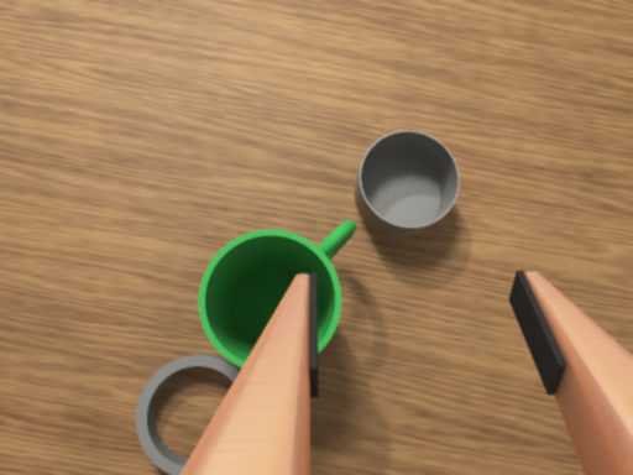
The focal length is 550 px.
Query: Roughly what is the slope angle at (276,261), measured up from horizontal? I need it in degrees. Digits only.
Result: 82
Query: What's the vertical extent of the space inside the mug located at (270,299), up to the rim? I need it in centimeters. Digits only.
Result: 11.4
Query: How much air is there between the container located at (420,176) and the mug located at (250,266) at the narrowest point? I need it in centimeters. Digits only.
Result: 2.3
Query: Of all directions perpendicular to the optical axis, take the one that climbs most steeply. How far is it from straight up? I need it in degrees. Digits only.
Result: 80
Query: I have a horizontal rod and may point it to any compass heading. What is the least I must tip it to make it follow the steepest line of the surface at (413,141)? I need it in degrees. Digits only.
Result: 89
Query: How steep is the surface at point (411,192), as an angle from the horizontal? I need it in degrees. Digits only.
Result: 0
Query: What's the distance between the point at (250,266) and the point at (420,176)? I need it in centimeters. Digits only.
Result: 17.4
